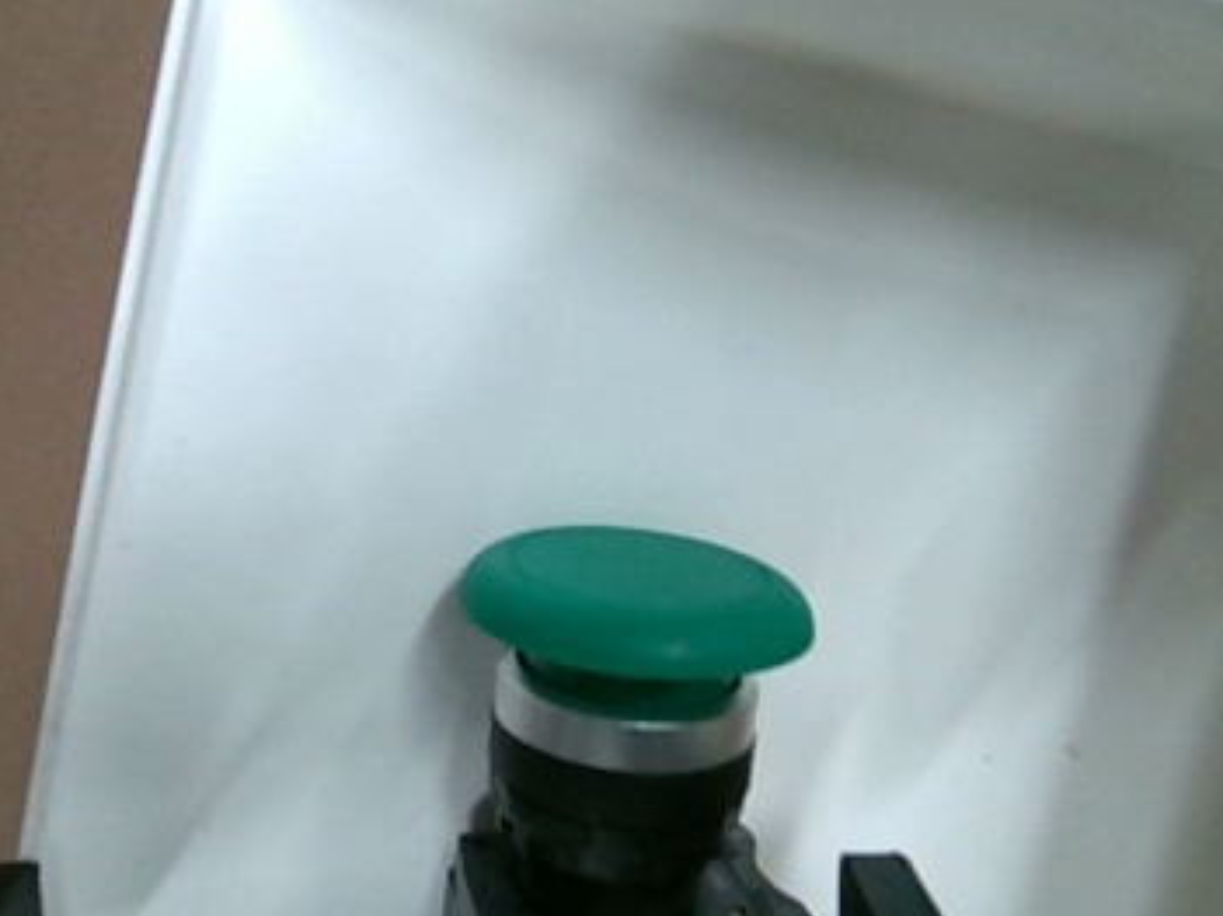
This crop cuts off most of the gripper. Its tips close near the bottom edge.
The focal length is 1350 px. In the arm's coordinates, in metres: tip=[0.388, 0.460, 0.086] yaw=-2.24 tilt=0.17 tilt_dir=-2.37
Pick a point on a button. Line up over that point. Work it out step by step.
Button: at (625, 848)
Spot straight below the gripper: (442, 882)
Offset right in the image: about 0.017 m
Offset up in the image: about 0.016 m
Image right, in the arm's axes = (cos(yaw), sin(yaw)) = (cos(-2.24), sin(-2.24)) = (-0.620, -0.784)
Image up, in the arm's axes = (-sin(yaw), cos(yaw)) = (0.784, -0.620)
Move = offset right * image right + offset up * image up = 0.017 * (-0.620, -0.784) + 0.016 * (0.784, -0.620) = (0.002, -0.023) m
New position = tip + move = (0.388, 0.460) + (0.002, -0.023) = (0.390, 0.437) m
Length of the move = sqrt(0.002^2 + (-0.023)^2) = 0.023 m
Already lined up (within 0.02 m)? 0.023 >= 0.02, so no
